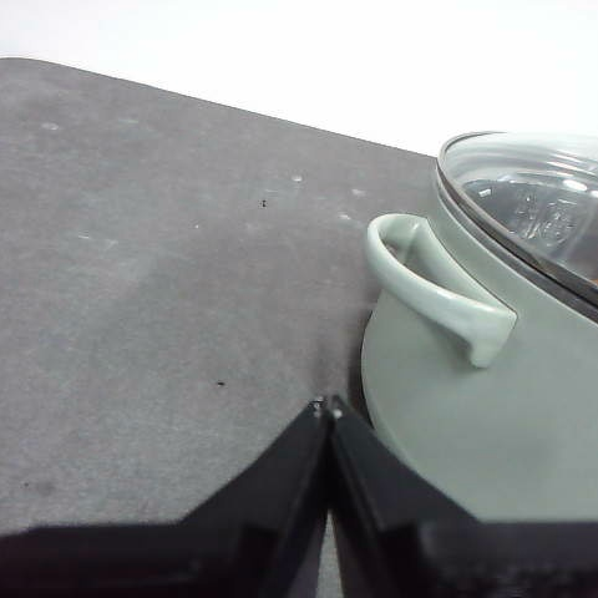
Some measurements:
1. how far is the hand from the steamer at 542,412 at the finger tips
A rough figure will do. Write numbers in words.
ninety-six millimetres
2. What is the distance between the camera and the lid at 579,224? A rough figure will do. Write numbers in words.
three hundred twenty-six millimetres
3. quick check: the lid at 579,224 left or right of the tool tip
right
